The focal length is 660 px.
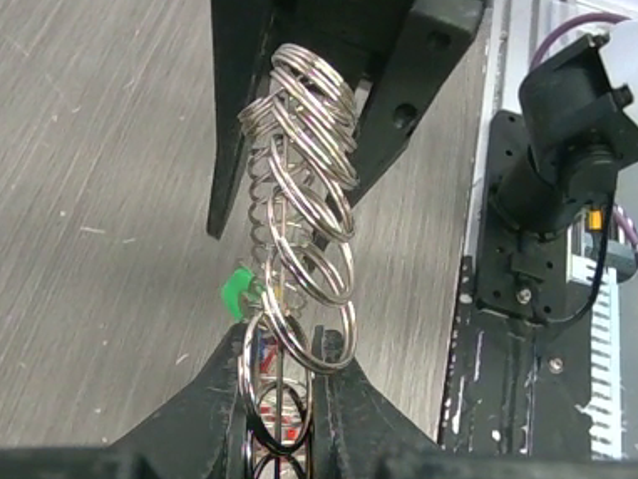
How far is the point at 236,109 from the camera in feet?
0.810

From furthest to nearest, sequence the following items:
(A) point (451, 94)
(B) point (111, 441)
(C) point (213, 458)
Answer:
(A) point (451, 94) > (B) point (111, 441) > (C) point (213, 458)

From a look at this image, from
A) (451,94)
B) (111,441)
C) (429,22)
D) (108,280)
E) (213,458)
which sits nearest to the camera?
(213,458)

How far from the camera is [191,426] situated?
86 millimetres

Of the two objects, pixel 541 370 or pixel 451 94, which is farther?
pixel 451 94

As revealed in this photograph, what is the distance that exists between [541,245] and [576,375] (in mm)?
105

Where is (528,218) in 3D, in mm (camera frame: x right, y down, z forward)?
(159, -16, 510)

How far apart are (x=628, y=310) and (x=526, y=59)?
269mm

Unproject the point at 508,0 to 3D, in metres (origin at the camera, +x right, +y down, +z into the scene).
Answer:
(0.196, -0.247, 0.699)

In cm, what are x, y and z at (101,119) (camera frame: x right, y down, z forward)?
(-17.0, -9.3, 50.8)

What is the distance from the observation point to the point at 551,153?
1.442ft

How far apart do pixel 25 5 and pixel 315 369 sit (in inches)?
21.71

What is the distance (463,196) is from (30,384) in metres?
0.356

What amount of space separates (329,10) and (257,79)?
36mm

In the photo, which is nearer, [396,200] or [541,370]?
[541,370]

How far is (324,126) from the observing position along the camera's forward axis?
12.0 centimetres

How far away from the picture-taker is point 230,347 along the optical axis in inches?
4.97

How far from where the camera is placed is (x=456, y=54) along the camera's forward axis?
215 millimetres

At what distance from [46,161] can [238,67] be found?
297mm

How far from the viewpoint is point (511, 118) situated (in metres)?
0.595

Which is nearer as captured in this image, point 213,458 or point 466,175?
point 213,458

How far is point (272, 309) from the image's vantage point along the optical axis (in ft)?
0.327

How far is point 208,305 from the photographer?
44.8cm
